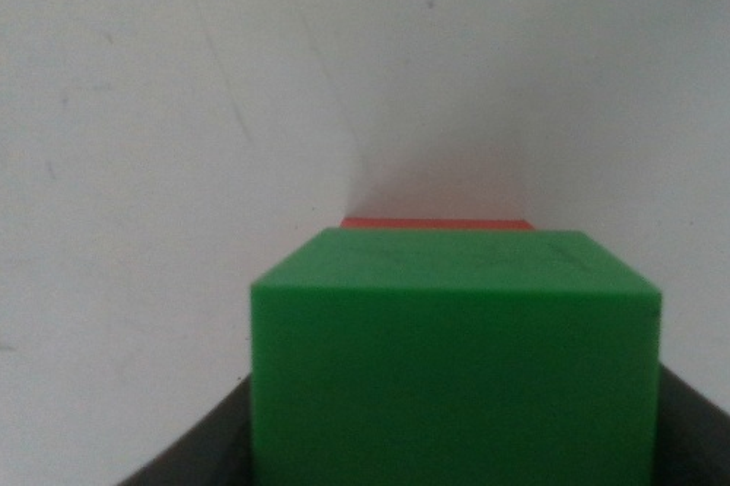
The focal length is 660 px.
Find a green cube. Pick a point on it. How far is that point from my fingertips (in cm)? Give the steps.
Where the fingertips would meet: at (450, 395), depth ≈ 11.9 cm
Green cube: at (456, 345), depth ≈ 8.7 cm
Forward = object depth - fingertip depth = 8.7 - 11.9 = -3.2 cm
Right of the fingertips ≈ 0.0 cm
Down from the fingertips ≈ -1.5 cm
Distance = √(forward² + right² + down²) = √((-3.2)² + 0.0² + (-1.5)²) = 3.5 cm
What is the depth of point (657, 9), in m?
0.172
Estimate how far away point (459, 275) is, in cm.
9.7
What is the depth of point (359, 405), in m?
0.088
